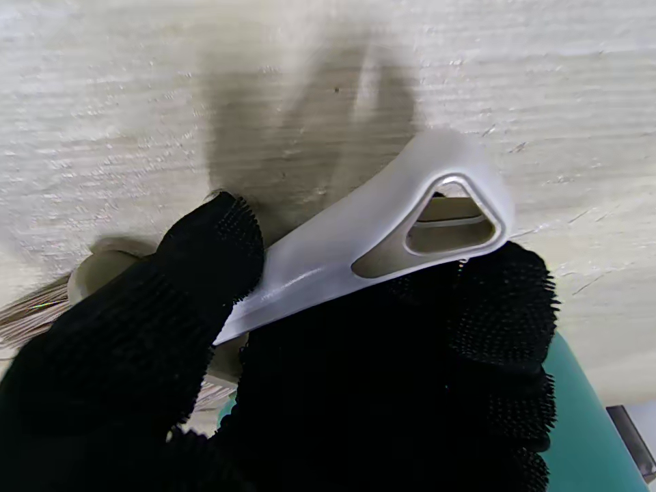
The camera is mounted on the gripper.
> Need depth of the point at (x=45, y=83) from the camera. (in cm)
7 centimeters
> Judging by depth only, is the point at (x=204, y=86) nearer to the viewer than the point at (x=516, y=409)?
yes
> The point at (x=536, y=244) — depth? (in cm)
14 centimeters
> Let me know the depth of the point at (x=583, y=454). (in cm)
15 centimeters
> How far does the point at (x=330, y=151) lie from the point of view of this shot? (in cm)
9 centimeters
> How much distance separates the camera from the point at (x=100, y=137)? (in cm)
8 centimeters
